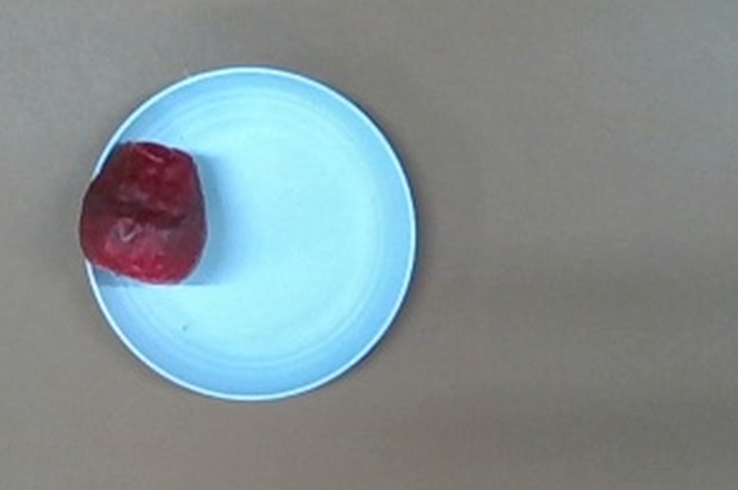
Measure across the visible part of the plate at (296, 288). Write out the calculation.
True size ≈ 19.7 cm
Edge pixels: (251, 68), (251, 398)
Apparent size = 398 - 68 = 330 px
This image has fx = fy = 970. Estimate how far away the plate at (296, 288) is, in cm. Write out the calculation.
Distance = focal length * true size / apparent size = 970 * 19.7 / 330 = 57.9 cm
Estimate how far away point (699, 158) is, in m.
0.583
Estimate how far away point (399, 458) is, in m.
0.621
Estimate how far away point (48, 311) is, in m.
0.611
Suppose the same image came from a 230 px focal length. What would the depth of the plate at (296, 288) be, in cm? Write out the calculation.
Distance = focal length * true size / apparent size = 230 * 19.7 / 330 = 13.7 cm
